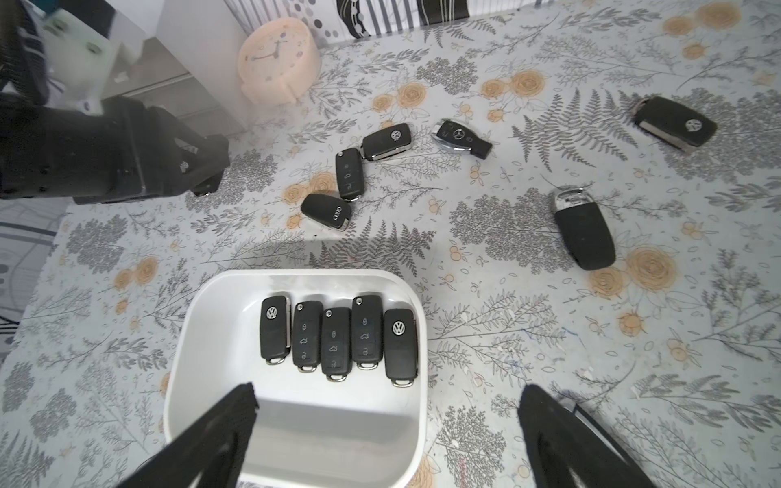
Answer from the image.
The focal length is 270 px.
### If I'm looking into the lens and want the black car key near column 367, row 306 moved next to the black Audi key fob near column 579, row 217, do I move it to my right or left?
left

### Reading the photo left to right like a line of English text, do you come to the black Audi key fob before or after the photo's centre?
after

### Trimming the image upward from its lower edge, which of the black Audi key fob or the black car key near column 367, row 306 is the last to be trimmed off?
the black Audi key fob

